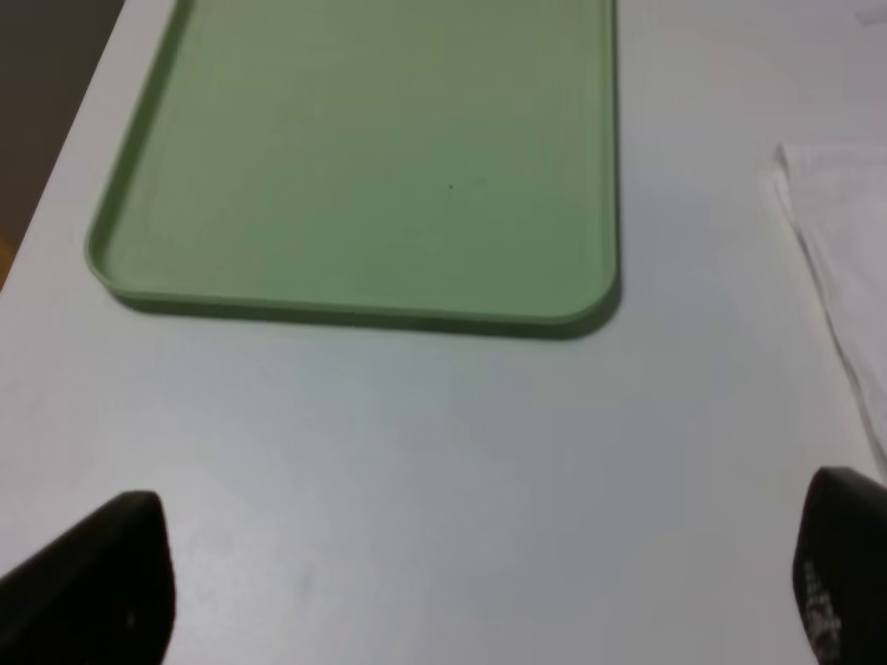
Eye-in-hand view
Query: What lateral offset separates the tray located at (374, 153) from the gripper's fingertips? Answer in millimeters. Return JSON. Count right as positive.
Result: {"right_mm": -38}
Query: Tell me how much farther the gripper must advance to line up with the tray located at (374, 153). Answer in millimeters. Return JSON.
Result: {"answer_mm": 310}
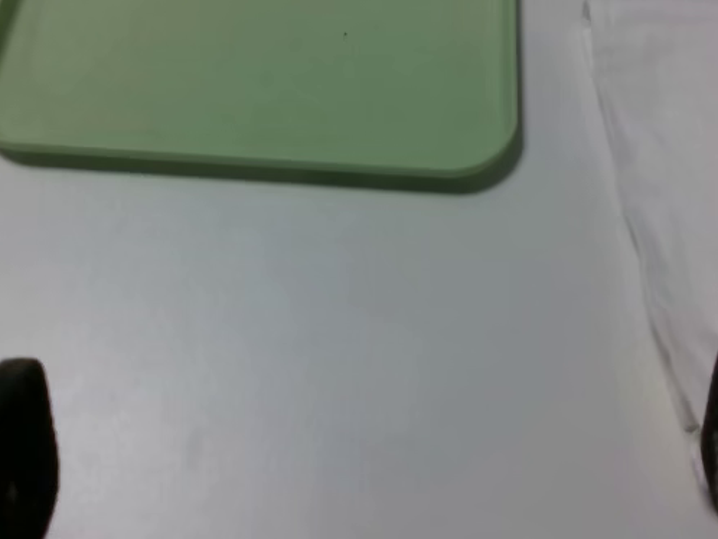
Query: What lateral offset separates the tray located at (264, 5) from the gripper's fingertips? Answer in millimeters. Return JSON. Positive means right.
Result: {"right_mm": -39}
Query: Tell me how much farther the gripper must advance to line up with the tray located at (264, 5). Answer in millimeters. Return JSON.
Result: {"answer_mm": 306}
